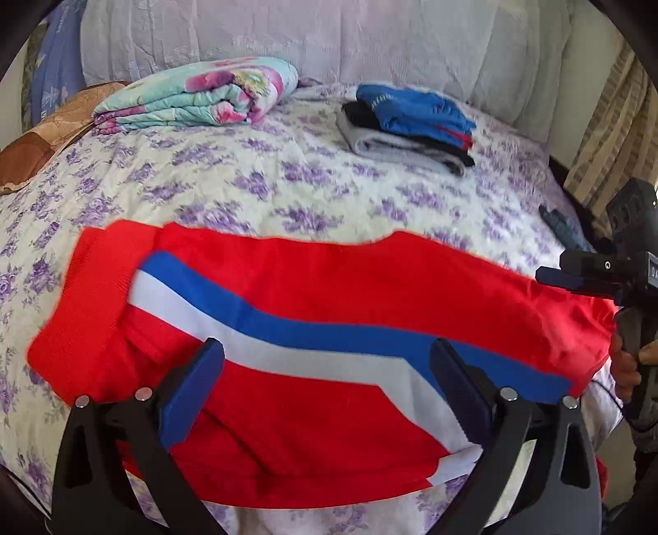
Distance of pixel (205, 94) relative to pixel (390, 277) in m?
0.454
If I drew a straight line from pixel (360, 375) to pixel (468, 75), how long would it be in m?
0.930
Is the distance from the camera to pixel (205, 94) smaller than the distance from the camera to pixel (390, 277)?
no
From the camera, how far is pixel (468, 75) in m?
0.546
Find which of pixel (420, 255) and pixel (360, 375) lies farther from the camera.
pixel (420, 255)
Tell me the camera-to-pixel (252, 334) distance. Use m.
0.135
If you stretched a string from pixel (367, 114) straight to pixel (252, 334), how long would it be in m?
0.413
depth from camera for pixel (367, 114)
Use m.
0.382
